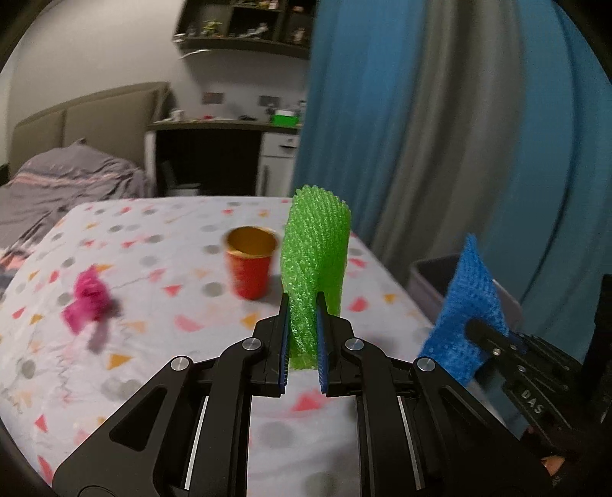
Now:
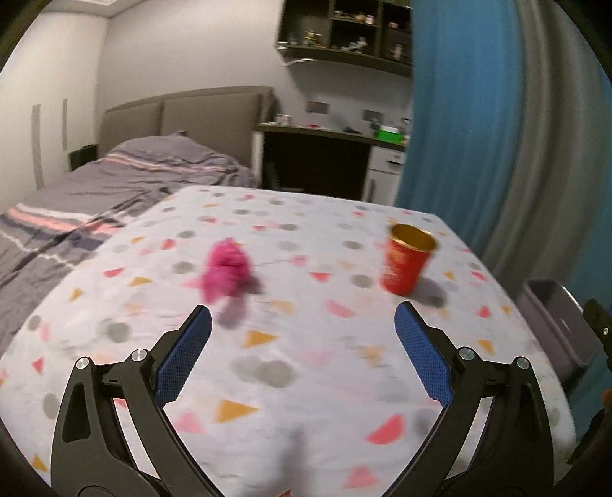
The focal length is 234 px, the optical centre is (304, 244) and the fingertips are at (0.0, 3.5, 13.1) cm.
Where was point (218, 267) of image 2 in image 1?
[81, 298]
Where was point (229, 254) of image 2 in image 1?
[86, 285]
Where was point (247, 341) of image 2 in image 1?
[109, 364]
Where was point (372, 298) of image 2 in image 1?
[221, 306]
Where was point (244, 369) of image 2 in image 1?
[109, 389]
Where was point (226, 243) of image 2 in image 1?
[86, 273]
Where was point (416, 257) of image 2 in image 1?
[251, 262]
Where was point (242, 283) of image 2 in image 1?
[104, 308]
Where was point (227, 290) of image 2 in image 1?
[90, 318]
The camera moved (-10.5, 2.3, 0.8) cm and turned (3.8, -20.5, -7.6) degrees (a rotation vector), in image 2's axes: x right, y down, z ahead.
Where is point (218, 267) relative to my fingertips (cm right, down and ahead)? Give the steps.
Same point in image 1: (81, 298)
Lens distortion: too large to triangulate
Depth by eye ≈ 24.1 cm
Right of the camera ≈ -9.3 cm
Down from the camera ≈ 2.6 cm
Offset = (right, down, depth) - fingertips = (-9.3, 2.6, 24.1) - (0.0, 3.5, 13.1) = (-9.3, -0.9, 11.0) cm
Between the fingers? no
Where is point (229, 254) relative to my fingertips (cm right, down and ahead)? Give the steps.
Same point in image 1: (86, 285)
Lens distortion: too large to triangulate
Depth by eye ≈ 26.2 cm
Right of the camera ≈ -8.7 cm
Down from the camera ≈ 1.1 cm
Offset = (right, down, depth) - fingertips = (-8.7, 1.1, 26.2) - (0.0, 3.5, 13.1) = (-8.7, -2.4, 13.1) cm
Between the fingers? no
